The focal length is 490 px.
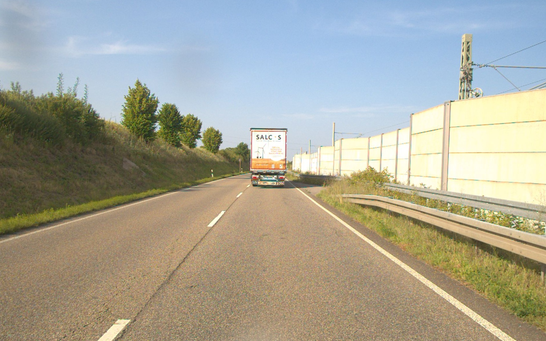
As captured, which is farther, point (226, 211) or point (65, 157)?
point (65, 157)

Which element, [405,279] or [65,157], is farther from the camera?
[65,157]

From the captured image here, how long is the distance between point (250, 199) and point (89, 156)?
11792 millimetres

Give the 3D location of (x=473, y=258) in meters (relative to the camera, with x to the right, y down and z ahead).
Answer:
(3.17, 1.33, 7.82)

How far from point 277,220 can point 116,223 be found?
433 centimetres

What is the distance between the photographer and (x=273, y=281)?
6686mm

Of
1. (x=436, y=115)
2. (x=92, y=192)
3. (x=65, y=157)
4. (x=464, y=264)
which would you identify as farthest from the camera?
(x=65, y=157)

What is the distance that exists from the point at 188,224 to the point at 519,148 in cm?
1182

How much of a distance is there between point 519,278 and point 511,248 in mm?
393

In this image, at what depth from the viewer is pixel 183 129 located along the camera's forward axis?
232ft

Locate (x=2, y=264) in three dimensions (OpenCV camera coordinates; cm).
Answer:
(-402, 133, 742)

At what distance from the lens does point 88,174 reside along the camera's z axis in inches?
1010

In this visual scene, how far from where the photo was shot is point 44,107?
27.3 m

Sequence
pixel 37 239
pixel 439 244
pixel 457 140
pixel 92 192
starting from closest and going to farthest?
pixel 439 244, pixel 37 239, pixel 457 140, pixel 92 192

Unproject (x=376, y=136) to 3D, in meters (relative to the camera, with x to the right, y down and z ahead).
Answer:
(8.91, -2.79, 42.43)

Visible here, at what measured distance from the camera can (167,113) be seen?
67.8 meters

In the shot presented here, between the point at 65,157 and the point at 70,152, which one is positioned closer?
the point at 65,157

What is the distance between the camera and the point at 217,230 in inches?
463

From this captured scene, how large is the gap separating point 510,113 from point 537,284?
12803mm

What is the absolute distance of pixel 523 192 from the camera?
671 inches

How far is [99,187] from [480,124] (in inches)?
698

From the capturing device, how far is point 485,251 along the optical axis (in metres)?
8.24

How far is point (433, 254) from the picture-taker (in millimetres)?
8260
